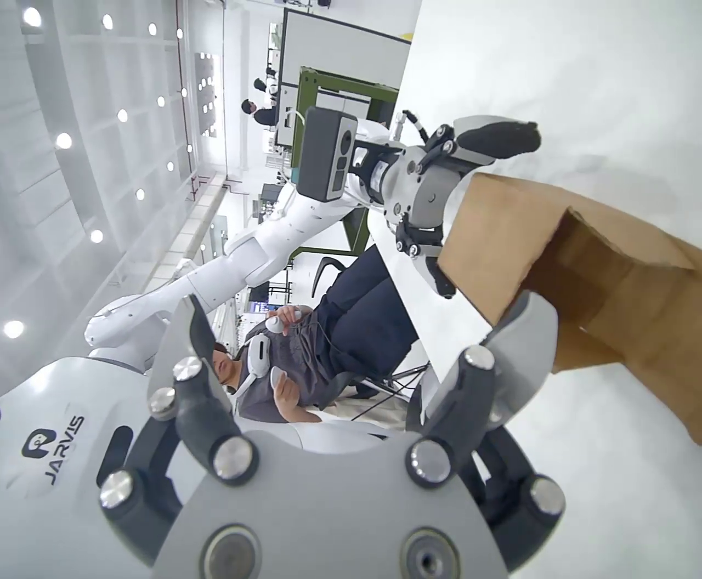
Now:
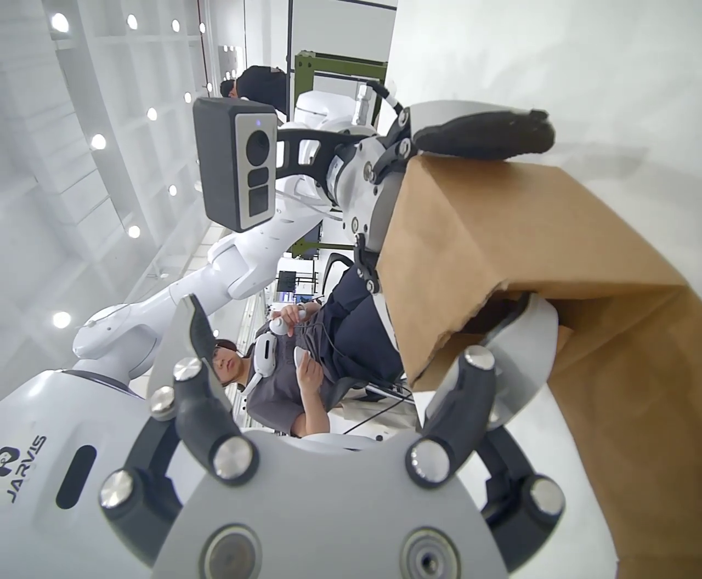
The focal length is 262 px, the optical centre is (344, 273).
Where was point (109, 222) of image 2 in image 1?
[70, 225]
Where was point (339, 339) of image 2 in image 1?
[337, 337]
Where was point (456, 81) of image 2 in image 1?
[473, 111]
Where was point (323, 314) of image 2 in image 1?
[318, 315]
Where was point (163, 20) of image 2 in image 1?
[140, 23]
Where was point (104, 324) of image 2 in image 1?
[122, 312]
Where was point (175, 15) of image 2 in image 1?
[152, 18]
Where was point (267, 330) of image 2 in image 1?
[262, 330]
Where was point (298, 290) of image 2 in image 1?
[271, 300]
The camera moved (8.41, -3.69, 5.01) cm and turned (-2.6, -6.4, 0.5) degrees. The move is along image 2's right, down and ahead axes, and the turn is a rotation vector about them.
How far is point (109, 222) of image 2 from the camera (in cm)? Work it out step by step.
In image 1: (70, 225)
Lens distortion: too large to triangulate
Depth ~ 407.4 cm
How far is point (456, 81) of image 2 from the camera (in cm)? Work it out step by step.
In image 1: (473, 111)
Lens distortion: too large to triangulate
Depth ~ 21.7 cm
